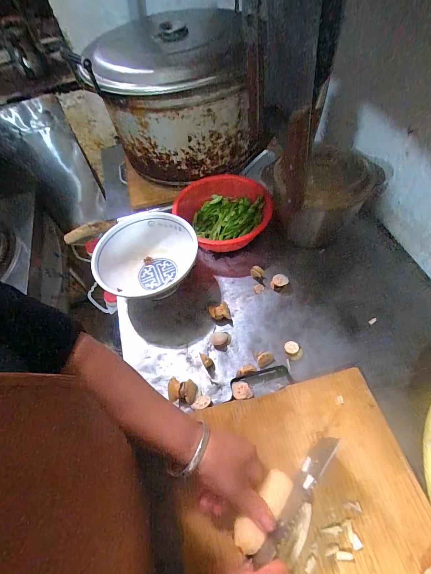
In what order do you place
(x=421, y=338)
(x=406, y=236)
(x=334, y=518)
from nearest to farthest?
(x=334, y=518), (x=421, y=338), (x=406, y=236)

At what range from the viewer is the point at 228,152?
66.5cm

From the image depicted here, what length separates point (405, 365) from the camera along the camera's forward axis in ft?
1.561

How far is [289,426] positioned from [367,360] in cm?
18.3

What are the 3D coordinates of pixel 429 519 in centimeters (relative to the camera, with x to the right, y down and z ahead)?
(25.9, 28.2, 34.5)

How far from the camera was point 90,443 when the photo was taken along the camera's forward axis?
26.9cm

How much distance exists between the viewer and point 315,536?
0.345 metres

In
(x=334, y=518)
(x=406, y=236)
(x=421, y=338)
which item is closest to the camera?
(x=334, y=518)

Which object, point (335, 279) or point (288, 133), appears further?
point (288, 133)

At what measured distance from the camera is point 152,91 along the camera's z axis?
0.540 meters

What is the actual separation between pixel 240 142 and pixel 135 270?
378 millimetres

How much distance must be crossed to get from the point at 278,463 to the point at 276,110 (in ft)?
2.123

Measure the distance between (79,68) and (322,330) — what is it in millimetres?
685

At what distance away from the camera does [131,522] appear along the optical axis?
10.64 inches

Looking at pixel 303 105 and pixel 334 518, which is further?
pixel 303 105

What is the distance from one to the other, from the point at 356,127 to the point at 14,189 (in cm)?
108.0

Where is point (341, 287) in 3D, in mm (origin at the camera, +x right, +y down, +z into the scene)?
(243, 1, 547)

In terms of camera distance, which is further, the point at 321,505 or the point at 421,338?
the point at 421,338

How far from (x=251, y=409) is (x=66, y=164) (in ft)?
3.429

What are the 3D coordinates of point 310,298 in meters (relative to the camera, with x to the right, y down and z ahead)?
(0.182, 0.022, 0.544)

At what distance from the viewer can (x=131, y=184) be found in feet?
2.520

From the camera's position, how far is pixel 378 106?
674mm

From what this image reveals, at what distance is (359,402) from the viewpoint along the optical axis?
419 millimetres
